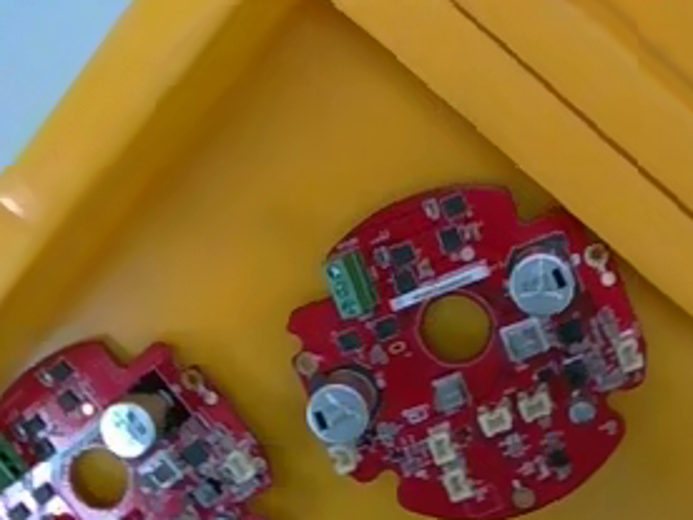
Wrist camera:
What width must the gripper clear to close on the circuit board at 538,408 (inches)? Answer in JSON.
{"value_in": 3.5}
